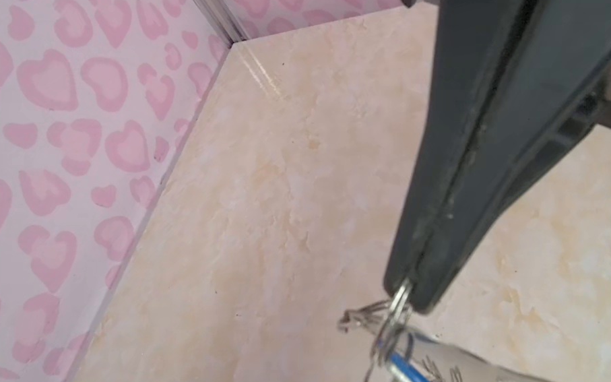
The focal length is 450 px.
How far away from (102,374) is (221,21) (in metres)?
0.573

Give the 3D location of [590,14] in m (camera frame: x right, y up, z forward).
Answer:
(0.051, 0.030, 0.076)

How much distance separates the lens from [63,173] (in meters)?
0.617

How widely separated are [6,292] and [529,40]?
2.050 feet

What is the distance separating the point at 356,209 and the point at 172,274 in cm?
25.3

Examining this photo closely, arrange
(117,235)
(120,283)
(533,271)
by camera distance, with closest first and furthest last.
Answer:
(533,271) < (120,283) < (117,235)

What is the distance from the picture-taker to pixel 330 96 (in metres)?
0.636

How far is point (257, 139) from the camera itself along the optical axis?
65.9cm

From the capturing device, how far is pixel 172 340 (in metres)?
0.533

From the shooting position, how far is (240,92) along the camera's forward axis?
744mm

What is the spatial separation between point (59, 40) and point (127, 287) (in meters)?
0.310

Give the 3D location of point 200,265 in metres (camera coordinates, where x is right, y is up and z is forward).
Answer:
(-0.127, -0.087, 0.578)

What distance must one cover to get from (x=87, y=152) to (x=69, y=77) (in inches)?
3.66

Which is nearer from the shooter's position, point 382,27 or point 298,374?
point 298,374

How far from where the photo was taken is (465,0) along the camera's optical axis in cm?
8.8

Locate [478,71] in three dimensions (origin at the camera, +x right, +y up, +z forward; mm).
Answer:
(34, 22, 86)

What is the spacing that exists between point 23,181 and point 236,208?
0.815ft

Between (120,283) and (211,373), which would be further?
(120,283)

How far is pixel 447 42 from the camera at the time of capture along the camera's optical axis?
0.089 m

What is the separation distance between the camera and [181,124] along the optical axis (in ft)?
2.561

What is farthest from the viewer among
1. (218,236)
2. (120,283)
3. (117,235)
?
(117,235)

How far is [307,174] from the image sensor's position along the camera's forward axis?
575mm

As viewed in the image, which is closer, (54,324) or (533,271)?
(533,271)
